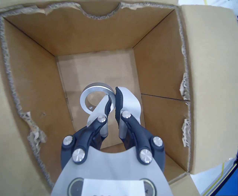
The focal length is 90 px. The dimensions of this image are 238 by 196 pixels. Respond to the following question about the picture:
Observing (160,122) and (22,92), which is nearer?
(22,92)

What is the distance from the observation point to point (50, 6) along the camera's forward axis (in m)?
0.088

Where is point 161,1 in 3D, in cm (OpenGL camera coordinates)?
(6.5, 12.8, -10.8)

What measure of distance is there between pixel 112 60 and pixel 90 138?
22.7 centimetres

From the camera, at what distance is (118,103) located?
4.44 inches

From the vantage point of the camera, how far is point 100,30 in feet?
0.495

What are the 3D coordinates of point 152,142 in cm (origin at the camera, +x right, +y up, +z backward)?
(2.9, -3.7, -6.6)

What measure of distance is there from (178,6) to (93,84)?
0.171 m

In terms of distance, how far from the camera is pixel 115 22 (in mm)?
135

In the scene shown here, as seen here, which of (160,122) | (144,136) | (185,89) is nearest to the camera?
(144,136)

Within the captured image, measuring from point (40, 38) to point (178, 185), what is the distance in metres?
0.356

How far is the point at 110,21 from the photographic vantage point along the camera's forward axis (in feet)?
0.428

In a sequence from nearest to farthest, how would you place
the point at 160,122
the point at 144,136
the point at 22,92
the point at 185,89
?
the point at 144,136 < the point at 22,92 < the point at 185,89 < the point at 160,122

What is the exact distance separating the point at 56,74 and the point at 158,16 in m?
0.236

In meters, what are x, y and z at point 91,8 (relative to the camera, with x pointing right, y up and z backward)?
(-0.028, 0.107, -0.103)

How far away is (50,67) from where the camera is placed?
0.594ft

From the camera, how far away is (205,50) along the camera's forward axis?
12.1 centimetres

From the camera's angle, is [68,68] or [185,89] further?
[68,68]

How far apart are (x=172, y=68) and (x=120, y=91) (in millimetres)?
110

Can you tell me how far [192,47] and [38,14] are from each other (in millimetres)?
203

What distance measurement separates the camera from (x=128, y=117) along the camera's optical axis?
0.083 m

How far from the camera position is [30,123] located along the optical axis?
0.100m
